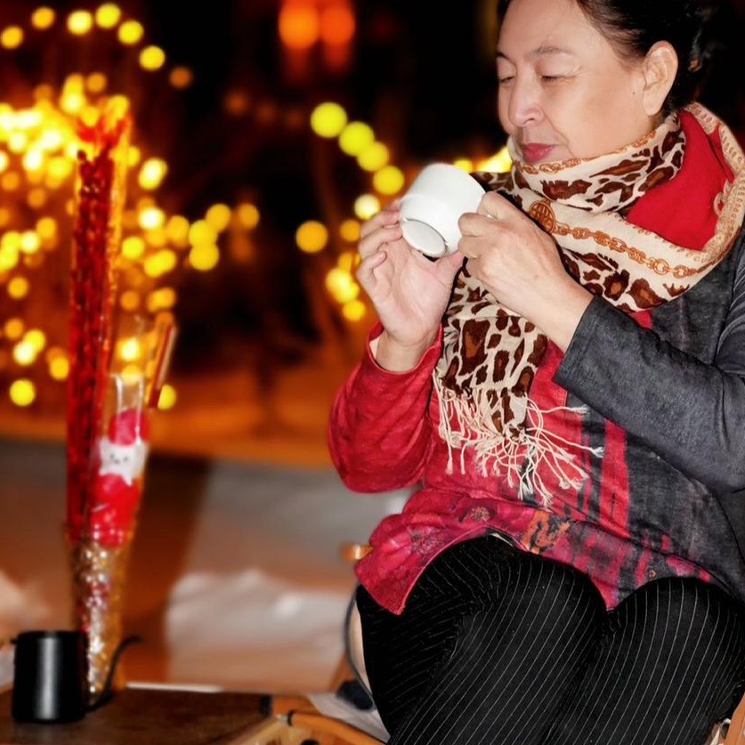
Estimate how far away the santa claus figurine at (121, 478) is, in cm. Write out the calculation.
Endpoints: (128, 409), (109, 548)
Physical size ≈ 23.3 cm
Size in pixels = sqrt((128 - 109)^2 + (548 - 409)^2) = 140 px
Focal length ≈ 1740 px
Depth = focal length * physical size / size in pixels = 1740 * 23.3 / 140 = 289.6 cm
